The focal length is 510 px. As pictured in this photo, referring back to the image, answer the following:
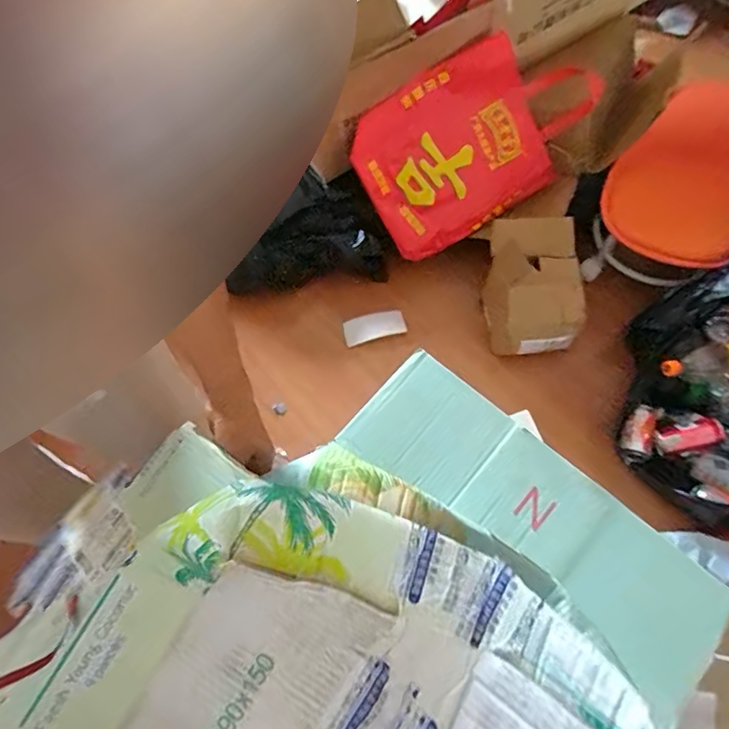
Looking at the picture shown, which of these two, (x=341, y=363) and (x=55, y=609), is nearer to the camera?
(x=55, y=609)

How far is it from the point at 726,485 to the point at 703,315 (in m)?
0.340

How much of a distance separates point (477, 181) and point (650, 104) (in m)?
0.390

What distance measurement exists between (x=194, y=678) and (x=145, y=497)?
0.205 m

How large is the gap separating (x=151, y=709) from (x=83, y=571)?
180mm

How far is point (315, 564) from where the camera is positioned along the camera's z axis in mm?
400

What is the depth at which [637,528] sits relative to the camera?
1.756ft

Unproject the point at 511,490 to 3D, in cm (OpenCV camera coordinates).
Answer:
(16.8, 14.5, 58.2)

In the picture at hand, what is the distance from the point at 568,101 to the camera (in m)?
1.103

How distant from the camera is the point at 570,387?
118.0 centimetres

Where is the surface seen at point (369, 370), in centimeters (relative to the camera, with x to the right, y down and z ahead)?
(1.3, 1.5, 125.2)

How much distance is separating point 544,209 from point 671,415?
1.720 ft

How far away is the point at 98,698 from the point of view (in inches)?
21.85

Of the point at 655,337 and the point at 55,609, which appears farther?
the point at 655,337

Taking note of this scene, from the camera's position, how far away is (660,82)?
1.081 metres

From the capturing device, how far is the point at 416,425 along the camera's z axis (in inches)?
24.51

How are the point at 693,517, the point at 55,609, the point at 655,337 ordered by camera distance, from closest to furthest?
the point at 55,609 < the point at 693,517 < the point at 655,337

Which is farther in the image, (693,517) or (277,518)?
(693,517)

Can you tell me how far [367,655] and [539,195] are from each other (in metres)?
1.066

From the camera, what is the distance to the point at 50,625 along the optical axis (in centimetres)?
52.6

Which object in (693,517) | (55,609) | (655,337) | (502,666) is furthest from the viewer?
(655,337)

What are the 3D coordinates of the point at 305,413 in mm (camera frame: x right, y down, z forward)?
(-138, 116, 1188)

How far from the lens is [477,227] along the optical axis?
1.210 metres
